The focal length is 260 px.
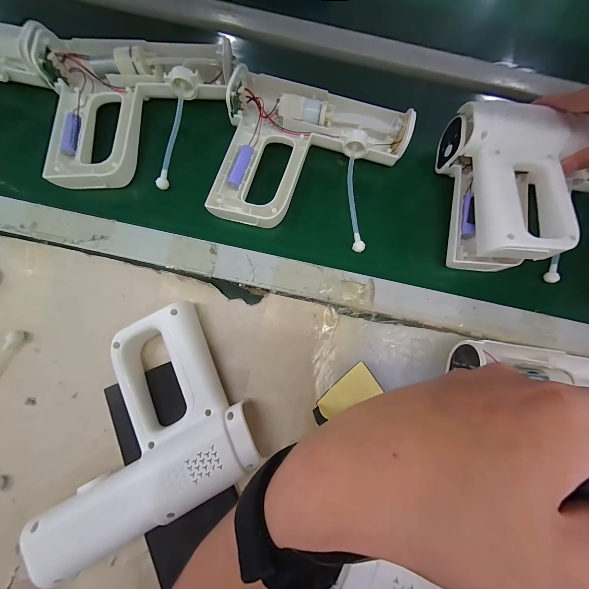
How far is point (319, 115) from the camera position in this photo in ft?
1.030

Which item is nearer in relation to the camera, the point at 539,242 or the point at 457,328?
the point at 539,242

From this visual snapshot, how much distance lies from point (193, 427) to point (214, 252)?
0.184m

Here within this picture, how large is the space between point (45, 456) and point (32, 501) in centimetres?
3.8

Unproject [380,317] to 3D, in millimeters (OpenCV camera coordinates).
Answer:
(98, 26, 299)

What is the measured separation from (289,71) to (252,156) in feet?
0.610

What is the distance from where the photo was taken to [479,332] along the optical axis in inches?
11.82

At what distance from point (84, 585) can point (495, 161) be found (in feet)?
1.895

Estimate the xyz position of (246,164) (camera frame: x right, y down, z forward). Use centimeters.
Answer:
(-5.5, -15.2, 30.7)

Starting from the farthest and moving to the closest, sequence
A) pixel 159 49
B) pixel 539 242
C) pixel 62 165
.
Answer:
pixel 159 49, pixel 62 165, pixel 539 242

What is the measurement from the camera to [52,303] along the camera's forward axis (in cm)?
29.8

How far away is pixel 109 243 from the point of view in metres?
0.306

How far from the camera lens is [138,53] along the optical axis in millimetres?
311

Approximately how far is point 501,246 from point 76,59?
0.520m

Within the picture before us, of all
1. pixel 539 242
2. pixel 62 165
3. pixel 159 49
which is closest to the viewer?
pixel 539 242

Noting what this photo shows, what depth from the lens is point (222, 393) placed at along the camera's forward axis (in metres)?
0.268

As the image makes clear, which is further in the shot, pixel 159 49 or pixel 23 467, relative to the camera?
pixel 159 49

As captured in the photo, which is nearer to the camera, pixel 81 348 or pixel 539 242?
pixel 539 242

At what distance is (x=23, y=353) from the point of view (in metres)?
0.288

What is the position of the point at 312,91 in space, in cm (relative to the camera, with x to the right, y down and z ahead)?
(2.2, -24.9, 32.3)

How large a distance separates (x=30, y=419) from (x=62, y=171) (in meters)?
0.269

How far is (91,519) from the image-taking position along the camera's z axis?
0.223 m

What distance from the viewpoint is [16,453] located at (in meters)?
0.269
